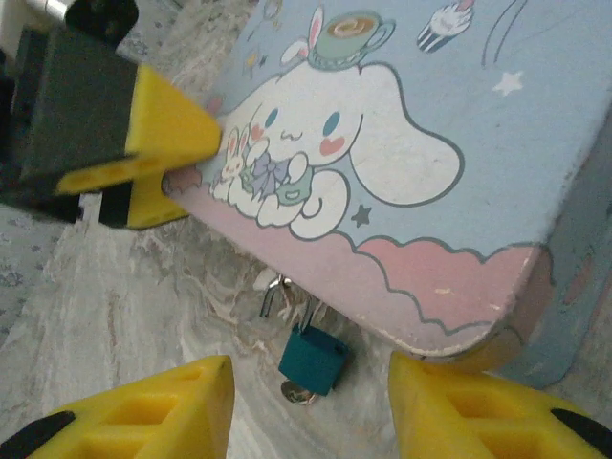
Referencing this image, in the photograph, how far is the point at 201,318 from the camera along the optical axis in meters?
0.248

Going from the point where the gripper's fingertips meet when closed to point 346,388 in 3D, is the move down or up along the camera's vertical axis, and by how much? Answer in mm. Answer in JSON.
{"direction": "down", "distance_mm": 32}

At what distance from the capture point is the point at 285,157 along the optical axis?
123 mm

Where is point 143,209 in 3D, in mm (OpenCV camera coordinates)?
(-93, -11, 212)

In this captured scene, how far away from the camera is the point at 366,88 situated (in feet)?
0.354

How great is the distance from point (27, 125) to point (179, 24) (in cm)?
59.7

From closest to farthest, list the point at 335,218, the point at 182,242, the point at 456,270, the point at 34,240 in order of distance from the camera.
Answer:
the point at 456,270
the point at 335,218
the point at 182,242
the point at 34,240

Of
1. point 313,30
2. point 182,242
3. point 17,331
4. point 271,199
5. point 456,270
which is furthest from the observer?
point 17,331

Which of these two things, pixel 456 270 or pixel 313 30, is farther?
pixel 313 30

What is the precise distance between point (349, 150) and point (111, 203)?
165 mm

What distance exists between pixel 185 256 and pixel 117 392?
9.19 inches

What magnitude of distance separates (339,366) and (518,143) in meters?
0.111

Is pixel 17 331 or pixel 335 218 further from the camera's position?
pixel 17 331

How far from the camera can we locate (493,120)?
0.075 m

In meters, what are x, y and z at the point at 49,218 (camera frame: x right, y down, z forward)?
(-0.123, -0.005, 0.177)

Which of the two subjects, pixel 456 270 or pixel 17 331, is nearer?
pixel 456 270

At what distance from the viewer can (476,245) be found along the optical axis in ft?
0.226

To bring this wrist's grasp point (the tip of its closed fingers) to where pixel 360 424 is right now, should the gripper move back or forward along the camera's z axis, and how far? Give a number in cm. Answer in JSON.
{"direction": "forward", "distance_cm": 5.5}

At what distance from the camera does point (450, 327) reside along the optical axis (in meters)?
0.066

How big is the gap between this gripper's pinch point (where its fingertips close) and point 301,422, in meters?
0.089

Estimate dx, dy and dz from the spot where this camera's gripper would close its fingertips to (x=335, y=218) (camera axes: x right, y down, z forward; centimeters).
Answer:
(0.6, -3.8, 0.3)

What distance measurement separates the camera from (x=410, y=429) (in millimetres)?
76

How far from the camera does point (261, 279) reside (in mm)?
224

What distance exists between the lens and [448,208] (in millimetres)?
76

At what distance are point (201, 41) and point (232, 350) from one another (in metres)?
0.445

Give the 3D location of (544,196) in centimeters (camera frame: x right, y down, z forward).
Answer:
(4.1, -0.6, 6.3)
